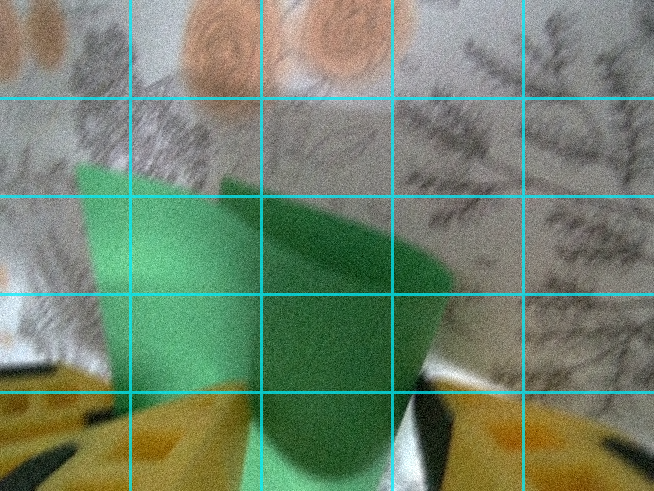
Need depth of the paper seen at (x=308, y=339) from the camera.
~3.6 inches.
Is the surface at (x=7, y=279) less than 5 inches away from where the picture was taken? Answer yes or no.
No.
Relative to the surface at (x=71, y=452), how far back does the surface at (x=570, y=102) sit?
~0.8 inches.
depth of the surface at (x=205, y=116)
~5.2 inches.
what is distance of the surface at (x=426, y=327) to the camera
~3.7 inches.
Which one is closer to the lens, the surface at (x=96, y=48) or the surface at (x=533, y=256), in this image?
The surface at (x=533, y=256).
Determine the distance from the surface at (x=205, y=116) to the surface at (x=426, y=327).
~3.8 inches.
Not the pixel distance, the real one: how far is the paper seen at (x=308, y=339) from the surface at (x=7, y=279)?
~9.1 inches.
